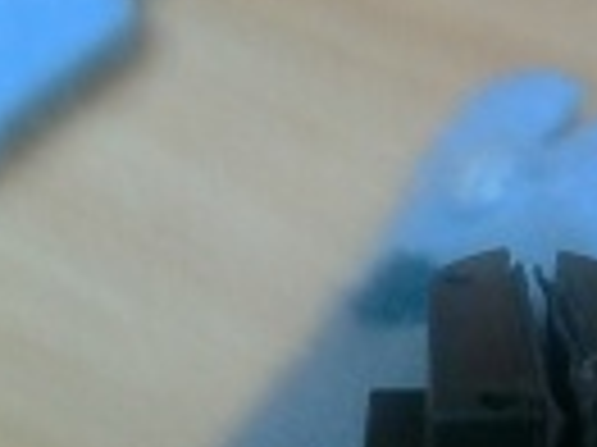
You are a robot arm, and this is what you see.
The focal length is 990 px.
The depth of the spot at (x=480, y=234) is 13.2cm.
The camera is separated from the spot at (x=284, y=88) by 17.5cm.
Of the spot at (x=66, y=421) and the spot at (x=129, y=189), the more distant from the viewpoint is the spot at (x=129, y=189).
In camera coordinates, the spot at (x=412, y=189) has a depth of 15.7cm.
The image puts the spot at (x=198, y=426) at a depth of 13.7cm.
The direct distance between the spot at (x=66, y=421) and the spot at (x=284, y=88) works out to 6.8cm.
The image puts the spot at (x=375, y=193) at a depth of 15.8cm.
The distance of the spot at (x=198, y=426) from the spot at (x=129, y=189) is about 4.5cm.
